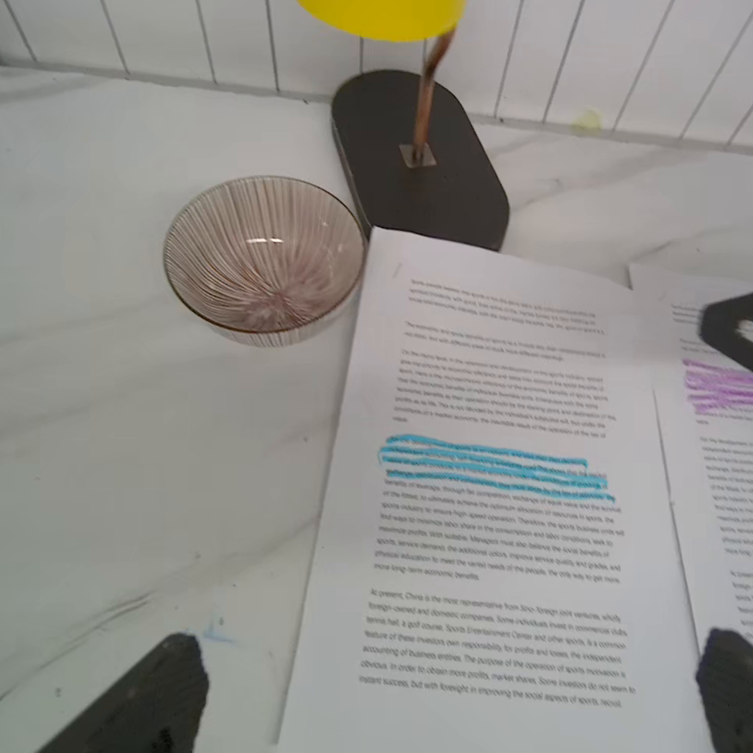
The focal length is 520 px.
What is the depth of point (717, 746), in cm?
8.8
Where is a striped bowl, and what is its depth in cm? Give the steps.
Location: (264, 247)
Opposite edges: (212, 324), (318, 187)
Apparent span = sqrt((318 - 212)^2 + (324 - 187)^2) = 173 px
Real span: about 10.5 cm
Distance from the camera = focal length * real span / apparent span = 520 * 10.5 / 173 = 31.6 cm
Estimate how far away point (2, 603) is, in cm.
24.9
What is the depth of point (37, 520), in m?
0.27
